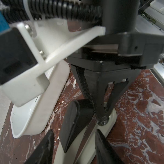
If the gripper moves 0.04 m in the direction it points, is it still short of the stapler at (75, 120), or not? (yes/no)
no
